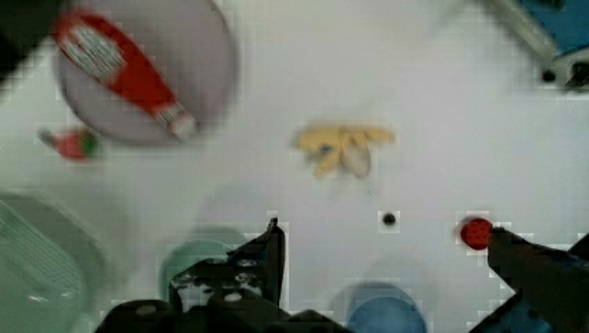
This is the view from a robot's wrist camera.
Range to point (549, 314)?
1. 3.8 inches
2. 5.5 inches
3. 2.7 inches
2.
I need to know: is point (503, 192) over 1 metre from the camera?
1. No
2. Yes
1.
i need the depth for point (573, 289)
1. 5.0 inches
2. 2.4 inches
1.
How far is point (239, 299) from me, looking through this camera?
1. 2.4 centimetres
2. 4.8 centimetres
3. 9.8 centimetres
3.
